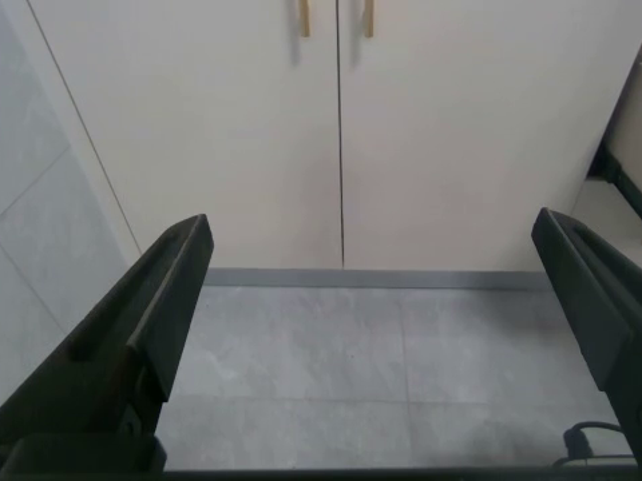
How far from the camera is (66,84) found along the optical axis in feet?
1.973

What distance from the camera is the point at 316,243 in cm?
79.1

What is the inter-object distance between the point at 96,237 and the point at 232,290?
307mm

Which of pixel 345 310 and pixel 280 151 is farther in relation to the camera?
pixel 345 310

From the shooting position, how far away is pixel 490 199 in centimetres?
69.9

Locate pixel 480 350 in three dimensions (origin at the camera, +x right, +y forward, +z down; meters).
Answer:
(0.302, 0.808, 0.209)

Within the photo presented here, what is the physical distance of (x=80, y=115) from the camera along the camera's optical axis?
2.072ft

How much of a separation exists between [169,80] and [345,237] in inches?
14.59

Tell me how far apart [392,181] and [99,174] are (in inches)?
18.10

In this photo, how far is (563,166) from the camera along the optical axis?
25.42 inches

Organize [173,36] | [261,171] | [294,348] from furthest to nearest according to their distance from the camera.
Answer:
[294,348], [261,171], [173,36]

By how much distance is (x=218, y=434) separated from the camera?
2.376ft

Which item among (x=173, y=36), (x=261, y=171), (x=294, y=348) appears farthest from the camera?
(x=294, y=348)

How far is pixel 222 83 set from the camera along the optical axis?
58.7cm

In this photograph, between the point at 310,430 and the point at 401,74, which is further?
the point at 310,430

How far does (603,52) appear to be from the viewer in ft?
1.732

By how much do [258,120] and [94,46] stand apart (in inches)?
8.69

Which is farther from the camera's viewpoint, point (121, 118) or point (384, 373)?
point (384, 373)

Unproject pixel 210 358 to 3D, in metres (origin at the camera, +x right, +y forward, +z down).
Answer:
(-0.209, 0.833, 0.224)

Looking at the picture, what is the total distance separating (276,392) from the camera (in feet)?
2.544

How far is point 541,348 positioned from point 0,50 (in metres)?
0.946

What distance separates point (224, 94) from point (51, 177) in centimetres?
27.1

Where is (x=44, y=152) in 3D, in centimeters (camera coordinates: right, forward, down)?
(-37.7, 61.1, -12.0)
